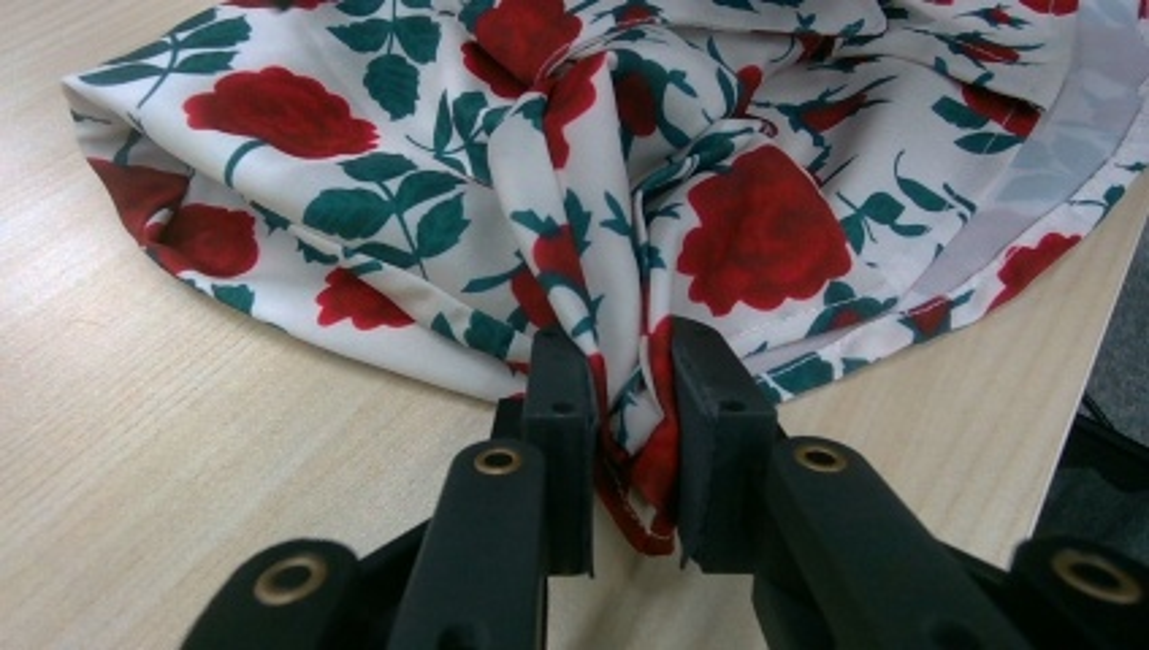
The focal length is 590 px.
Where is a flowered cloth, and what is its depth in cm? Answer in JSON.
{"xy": [437, 177], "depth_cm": 11.1}
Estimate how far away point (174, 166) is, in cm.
12.3
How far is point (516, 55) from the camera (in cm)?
13.3
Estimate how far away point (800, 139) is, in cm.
15.0
